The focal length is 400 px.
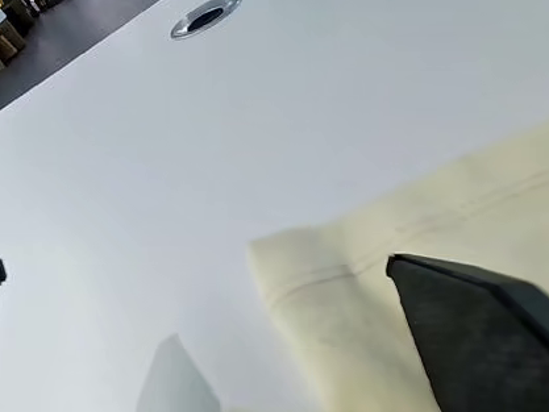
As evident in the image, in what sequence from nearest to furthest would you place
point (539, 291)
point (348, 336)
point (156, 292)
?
point (539, 291)
point (348, 336)
point (156, 292)

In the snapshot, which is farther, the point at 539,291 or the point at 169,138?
the point at 169,138

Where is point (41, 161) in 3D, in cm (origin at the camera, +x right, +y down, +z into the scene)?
(-18.2, -3.6, 30.0)

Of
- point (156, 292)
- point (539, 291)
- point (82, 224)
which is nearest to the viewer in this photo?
point (539, 291)

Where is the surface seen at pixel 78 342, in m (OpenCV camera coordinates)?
(-0.078, 0.054, 0.146)

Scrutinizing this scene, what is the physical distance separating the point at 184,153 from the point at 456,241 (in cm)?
14.6

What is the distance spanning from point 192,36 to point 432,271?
0.325 metres

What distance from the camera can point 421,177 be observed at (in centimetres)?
14.5

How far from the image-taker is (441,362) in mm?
77

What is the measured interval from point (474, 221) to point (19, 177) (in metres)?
0.309

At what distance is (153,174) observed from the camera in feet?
0.717

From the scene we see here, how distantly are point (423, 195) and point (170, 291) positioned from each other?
9.6cm

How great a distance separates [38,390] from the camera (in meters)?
0.134

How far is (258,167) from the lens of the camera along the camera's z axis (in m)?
0.186

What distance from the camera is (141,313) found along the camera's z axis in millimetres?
145

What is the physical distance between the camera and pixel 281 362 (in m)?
0.108

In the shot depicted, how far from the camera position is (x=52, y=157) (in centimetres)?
29.5

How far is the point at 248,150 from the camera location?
199mm

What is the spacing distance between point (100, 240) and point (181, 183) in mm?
50

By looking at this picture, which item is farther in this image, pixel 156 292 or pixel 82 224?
pixel 82 224

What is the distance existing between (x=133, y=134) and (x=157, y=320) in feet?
0.531

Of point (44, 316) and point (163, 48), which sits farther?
point (163, 48)

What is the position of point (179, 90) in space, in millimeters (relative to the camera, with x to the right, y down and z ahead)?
(-66, -80, 283)
